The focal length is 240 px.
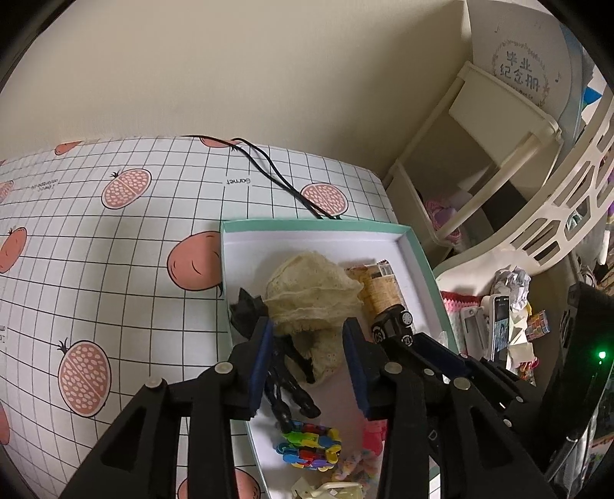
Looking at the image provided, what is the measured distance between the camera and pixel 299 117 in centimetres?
35.5

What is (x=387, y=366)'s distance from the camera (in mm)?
78

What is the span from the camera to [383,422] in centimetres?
16.1

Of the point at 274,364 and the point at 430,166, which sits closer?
the point at 274,364

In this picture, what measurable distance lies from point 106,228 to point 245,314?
0.187 meters

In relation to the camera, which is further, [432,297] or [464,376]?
[432,297]

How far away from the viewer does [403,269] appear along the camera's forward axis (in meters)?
0.285

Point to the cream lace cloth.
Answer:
(311,296)

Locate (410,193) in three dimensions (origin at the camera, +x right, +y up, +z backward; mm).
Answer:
(195, 134, -399)

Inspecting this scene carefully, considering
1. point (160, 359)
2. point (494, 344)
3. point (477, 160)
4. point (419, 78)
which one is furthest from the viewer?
point (477, 160)

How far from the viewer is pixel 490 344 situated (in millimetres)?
242

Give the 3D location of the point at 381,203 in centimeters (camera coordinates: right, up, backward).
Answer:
(11.8, 9.6, -35.2)

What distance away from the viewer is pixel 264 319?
4.29 inches

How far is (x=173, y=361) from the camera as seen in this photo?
15.7cm

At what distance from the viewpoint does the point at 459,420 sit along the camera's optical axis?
0.159 ft

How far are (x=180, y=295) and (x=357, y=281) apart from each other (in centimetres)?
16.6

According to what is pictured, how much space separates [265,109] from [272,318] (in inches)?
13.69

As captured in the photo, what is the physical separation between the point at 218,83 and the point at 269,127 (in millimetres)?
126
